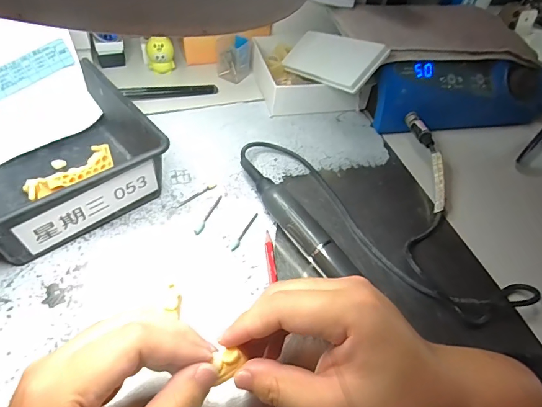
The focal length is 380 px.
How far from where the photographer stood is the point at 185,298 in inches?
12.06

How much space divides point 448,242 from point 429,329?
9.5 centimetres

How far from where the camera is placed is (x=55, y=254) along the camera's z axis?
318 mm

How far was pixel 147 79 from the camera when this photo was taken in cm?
50.8

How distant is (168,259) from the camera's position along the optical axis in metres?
0.327

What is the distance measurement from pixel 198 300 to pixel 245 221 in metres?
0.086

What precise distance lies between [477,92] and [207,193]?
34.9 cm

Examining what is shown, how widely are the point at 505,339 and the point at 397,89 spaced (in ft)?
0.900

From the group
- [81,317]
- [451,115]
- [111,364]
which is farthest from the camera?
[451,115]

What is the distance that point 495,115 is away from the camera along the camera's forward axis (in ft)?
1.574

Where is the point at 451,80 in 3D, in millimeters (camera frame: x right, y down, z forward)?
(213, -145, 450)

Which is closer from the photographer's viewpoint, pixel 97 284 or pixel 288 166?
pixel 97 284

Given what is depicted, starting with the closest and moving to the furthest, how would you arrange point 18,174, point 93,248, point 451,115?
point 93,248
point 18,174
point 451,115

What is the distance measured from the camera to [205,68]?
0.520m

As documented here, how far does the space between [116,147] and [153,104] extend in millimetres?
74

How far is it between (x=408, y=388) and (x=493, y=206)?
303mm

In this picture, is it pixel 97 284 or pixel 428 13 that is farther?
pixel 428 13

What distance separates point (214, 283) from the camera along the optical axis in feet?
1.040

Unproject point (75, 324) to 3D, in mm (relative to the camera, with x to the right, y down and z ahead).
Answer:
(-146, 90, 285)

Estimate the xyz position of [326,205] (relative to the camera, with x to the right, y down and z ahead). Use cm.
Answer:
(5.5, 0.2, 38.1)

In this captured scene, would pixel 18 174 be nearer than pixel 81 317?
No

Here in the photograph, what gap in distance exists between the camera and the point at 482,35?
481 mm

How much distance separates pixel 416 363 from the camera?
0.197 metres
